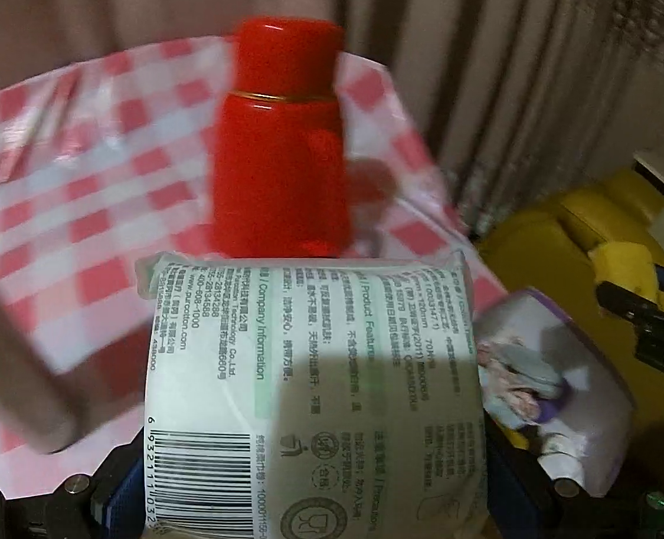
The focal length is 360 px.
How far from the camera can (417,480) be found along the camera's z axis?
0.255 ft

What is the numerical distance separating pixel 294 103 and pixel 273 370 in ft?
0.724

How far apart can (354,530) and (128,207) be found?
44.1cm

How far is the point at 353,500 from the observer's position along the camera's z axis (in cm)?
7.4

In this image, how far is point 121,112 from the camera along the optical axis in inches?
18.82

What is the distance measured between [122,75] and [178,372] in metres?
0.605

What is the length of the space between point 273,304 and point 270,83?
20.9cm

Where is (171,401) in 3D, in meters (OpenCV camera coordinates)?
(-0.040, 0.032, 0.079)

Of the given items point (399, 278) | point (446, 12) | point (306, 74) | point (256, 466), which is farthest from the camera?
point (446, 12)

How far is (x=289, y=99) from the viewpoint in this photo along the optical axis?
0.248 meters

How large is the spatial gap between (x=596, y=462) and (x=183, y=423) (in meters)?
0.487

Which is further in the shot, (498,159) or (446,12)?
(498,159)

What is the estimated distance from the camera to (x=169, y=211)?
1.311ft

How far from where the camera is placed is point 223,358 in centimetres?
8.6

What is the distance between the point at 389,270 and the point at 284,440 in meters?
0.056

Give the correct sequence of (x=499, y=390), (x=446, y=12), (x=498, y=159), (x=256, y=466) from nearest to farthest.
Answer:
(x=256, y=466), (x=499, y=390), (x=446, y=12), (x=498, y=159)

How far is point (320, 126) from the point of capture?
0.854 ft

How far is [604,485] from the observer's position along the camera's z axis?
0.252 metres

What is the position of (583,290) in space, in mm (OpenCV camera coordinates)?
(501, 27, 599)

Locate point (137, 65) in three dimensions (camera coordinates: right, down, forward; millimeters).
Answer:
(-317, -353, 478)

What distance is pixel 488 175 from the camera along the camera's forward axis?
1.077 metres

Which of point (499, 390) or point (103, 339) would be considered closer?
point (103, 339)
